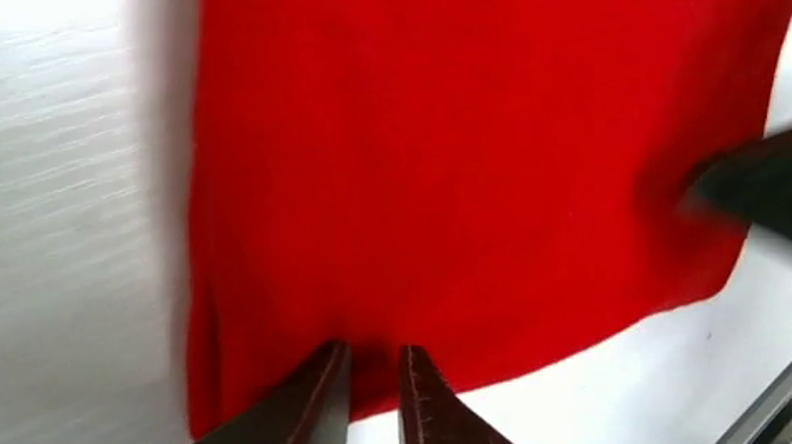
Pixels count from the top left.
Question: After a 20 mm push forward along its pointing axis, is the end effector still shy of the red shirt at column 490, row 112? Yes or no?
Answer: yes

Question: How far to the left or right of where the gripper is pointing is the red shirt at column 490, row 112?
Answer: right by 29 mm

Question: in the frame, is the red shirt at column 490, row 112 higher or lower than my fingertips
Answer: higher

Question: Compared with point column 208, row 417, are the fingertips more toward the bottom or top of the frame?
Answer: top

